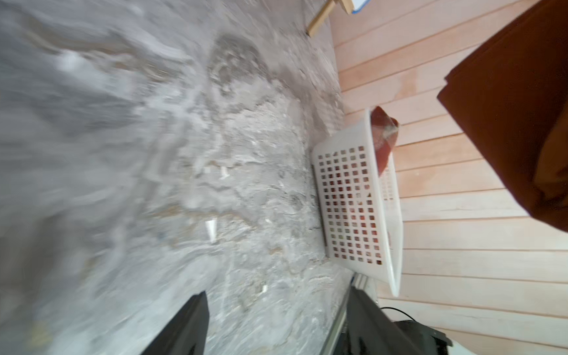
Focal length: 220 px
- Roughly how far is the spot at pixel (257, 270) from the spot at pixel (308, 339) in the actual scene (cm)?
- 14.1 cm
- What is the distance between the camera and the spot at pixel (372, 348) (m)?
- 0.074 m
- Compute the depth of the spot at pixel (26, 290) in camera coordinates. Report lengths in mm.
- 91 mm
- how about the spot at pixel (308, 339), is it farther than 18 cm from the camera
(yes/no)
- Yes
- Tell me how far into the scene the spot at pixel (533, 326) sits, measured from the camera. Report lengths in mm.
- 535 mm
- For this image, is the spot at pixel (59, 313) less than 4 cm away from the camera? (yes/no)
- No
